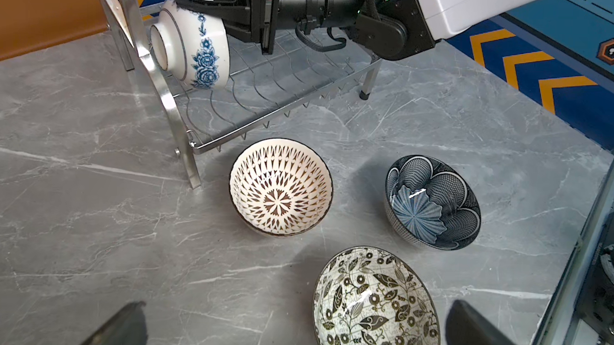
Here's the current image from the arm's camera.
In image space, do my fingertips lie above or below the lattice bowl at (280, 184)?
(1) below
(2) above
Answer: 1
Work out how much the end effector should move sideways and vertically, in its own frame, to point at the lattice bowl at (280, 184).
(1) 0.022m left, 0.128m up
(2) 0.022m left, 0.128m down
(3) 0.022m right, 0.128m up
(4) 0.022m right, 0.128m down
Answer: 2
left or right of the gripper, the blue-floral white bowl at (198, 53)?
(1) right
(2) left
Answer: 2
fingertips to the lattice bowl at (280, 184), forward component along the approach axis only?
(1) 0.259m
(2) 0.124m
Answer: 1
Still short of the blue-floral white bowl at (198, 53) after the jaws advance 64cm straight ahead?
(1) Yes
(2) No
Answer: 2
